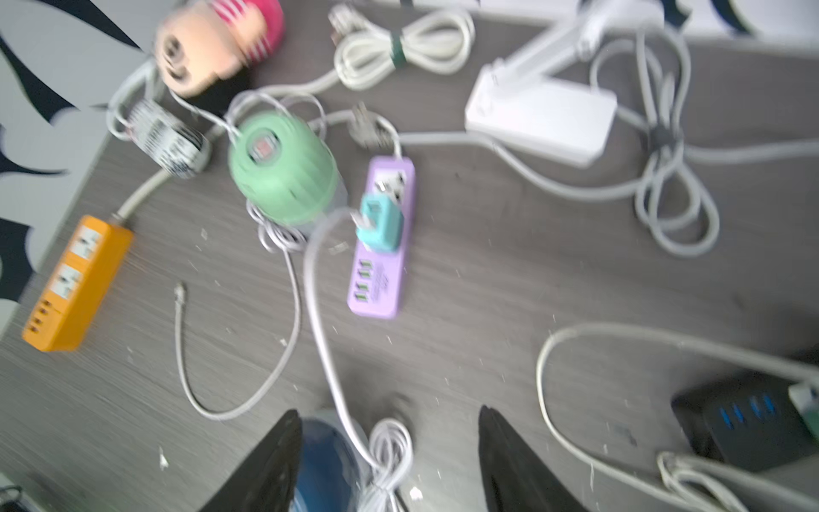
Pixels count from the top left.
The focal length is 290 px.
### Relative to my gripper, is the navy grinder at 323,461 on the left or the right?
left

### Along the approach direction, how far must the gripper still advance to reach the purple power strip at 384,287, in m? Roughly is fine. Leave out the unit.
0.18

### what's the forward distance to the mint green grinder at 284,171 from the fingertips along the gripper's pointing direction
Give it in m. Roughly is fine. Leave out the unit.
0.18

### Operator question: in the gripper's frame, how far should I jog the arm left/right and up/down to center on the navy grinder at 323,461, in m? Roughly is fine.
left by 0.05, down by 0.12

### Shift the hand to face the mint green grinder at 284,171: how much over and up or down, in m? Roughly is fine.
left by 0.09, up by 0.04

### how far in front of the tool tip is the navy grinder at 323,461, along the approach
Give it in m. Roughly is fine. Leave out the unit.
0.06

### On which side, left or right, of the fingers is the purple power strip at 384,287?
left

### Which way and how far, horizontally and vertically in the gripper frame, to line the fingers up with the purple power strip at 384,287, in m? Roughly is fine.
left by 0.01, down by 0.06

